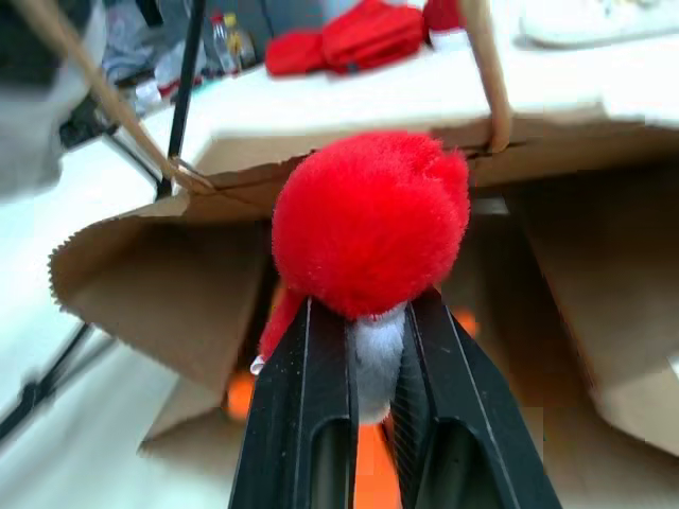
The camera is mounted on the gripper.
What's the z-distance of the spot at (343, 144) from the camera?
I'd say 80 millimeters.
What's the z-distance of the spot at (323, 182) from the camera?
I'd say 75 millimeters.
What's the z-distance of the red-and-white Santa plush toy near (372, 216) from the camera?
I'd say 71 millimeters.
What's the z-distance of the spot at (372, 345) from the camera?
I'd say 73 millimeters.
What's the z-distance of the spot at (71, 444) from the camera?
I'd say 228 millimeters.
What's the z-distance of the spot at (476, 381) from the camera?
I'd say 64 millimeters.
